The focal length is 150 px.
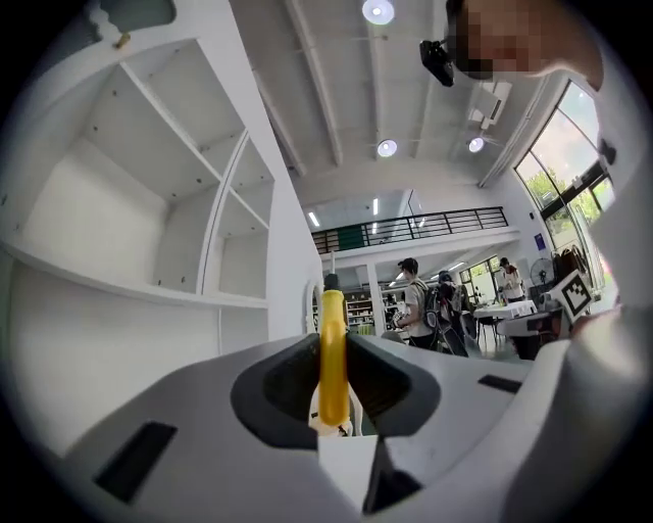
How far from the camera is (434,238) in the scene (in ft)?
12.543

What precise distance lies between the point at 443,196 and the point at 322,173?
4.298m

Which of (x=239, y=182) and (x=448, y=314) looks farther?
(x=448, y=314)

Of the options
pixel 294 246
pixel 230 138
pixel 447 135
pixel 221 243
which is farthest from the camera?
pixel 447 135

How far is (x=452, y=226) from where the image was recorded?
155.51 inches

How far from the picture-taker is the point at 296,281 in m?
1.398

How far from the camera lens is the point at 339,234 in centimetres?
458.0

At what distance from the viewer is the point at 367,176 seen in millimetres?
4868

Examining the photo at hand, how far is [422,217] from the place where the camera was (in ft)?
13.660

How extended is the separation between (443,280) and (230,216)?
9.881 feet

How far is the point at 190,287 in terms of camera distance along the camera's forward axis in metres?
0.263

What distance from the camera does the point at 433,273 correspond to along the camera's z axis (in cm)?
562.1

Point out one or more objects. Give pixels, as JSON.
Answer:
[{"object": "yellow screwdriver", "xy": [333, 358]}]

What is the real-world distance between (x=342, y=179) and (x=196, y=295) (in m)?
5.620

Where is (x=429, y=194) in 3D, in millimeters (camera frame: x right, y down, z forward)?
(3302, -2175, 4381)

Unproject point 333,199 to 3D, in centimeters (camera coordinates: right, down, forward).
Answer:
(11.1, -203.1, 498.4)

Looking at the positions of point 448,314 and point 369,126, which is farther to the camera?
point 369,126

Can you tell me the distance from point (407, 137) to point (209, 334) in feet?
20.572
